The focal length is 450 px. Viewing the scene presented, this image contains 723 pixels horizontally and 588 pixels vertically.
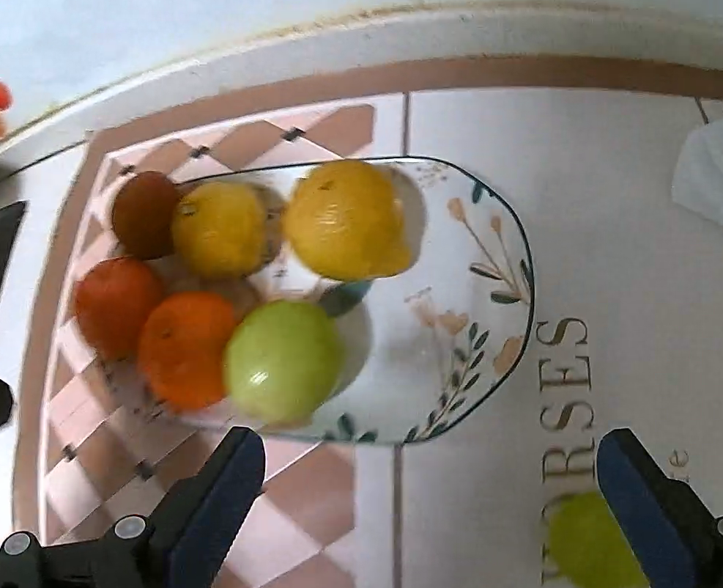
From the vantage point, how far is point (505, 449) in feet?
0.688

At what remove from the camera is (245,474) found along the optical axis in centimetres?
9.9

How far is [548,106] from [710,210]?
0.434 ft

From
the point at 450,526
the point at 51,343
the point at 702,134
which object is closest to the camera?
the point at 450,526

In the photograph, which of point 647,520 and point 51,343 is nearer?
point 647,520

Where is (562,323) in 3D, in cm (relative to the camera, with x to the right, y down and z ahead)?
(10.6, 1.6, 22.4)

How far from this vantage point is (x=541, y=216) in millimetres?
249

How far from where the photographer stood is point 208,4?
0.280 metres

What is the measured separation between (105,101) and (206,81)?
113mm

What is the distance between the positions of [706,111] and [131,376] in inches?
17.45

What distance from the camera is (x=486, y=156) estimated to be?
27.3 cm

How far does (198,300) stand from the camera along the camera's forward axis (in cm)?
22.5

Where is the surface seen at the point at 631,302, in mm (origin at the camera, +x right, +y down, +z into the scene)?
(148, 4, 218)

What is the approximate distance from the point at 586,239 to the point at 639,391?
0.303ft

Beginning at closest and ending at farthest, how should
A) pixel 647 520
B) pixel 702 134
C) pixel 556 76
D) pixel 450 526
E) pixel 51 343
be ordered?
pixel 647 520 < pixel 450 526 < pixel 702 134 < pixel 556 76 < pixel 51 343

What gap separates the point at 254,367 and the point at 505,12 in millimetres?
284

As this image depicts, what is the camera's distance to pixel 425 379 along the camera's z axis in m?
0.222

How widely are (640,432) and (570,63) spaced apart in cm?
26.8

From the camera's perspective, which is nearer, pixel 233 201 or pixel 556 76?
pixel 233 201

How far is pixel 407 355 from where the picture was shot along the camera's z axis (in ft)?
0.760

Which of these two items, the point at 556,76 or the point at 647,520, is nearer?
the point at 647,520

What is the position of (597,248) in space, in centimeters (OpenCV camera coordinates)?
(13.4, -2.7, 23.4)

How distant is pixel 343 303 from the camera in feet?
0.825
